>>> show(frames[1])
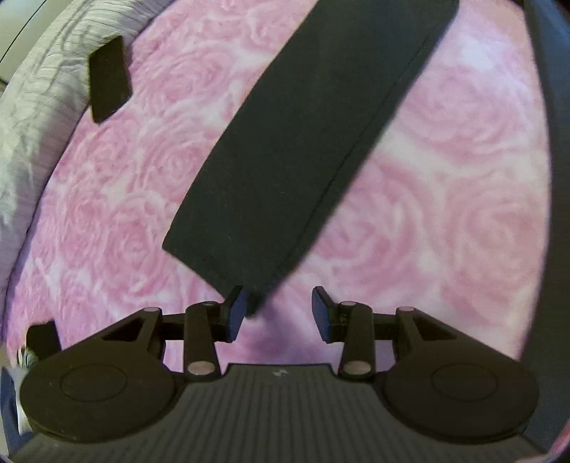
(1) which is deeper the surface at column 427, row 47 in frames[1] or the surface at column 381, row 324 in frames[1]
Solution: The surface at column 427, row 47 in frames[1].
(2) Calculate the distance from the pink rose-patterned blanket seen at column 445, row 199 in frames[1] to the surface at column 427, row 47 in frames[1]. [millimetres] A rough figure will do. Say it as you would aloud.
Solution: One hundred sixty-three millimetres.
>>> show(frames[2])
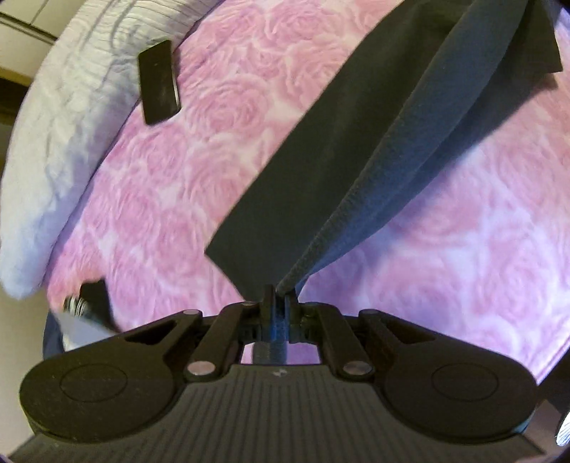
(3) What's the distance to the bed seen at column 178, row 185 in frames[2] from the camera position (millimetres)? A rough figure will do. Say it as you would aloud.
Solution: Three hundred sixty-four millimetres.
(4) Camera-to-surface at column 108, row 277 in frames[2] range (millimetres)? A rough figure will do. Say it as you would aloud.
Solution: Four hundred twelve millimetres.
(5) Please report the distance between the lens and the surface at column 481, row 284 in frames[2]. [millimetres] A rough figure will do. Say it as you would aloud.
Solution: Two hundred thirty-nine millimetres.
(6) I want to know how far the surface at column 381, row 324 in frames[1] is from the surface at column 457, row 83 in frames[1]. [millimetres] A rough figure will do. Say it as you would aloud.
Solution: Two hundred twenty-four millimetres.
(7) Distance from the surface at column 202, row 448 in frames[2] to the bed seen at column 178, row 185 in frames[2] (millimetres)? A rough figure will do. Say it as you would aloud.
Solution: Three hundred seventy-six millimetres.
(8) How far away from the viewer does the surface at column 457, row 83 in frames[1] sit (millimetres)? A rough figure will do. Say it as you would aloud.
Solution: One hundred seventy-six millimetres.
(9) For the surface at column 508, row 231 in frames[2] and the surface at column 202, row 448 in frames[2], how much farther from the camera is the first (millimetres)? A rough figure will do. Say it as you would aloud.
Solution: One hundred ninety-two millimetres.
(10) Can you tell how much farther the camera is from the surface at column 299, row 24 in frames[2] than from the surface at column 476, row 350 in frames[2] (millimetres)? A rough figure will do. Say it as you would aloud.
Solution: Two hundred fifty-one millimetres.
